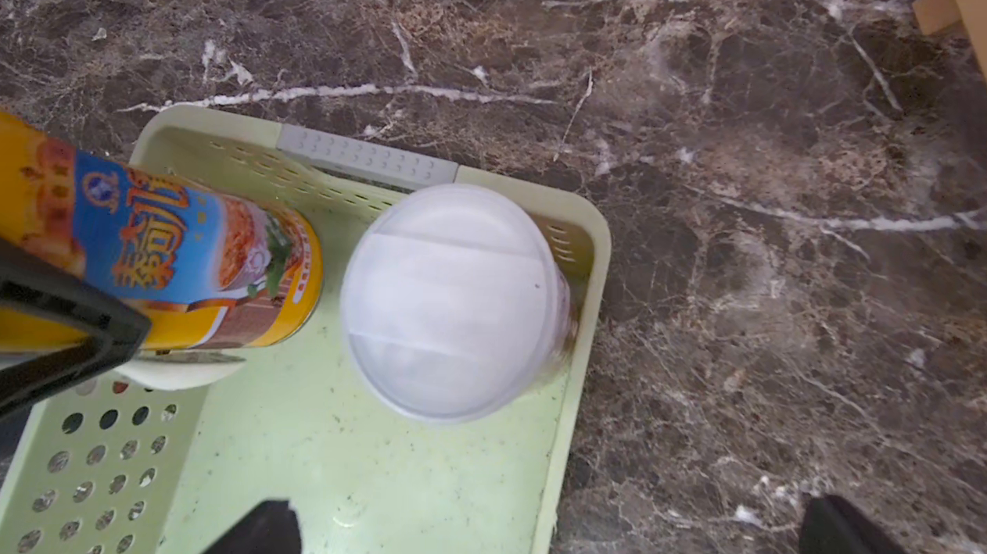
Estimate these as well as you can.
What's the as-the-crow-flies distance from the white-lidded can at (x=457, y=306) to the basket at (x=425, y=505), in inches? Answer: 6.0in
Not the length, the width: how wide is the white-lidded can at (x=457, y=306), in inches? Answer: 2.6in
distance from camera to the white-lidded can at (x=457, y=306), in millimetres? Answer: 153mm
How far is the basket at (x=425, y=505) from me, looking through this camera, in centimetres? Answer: 25.9cm
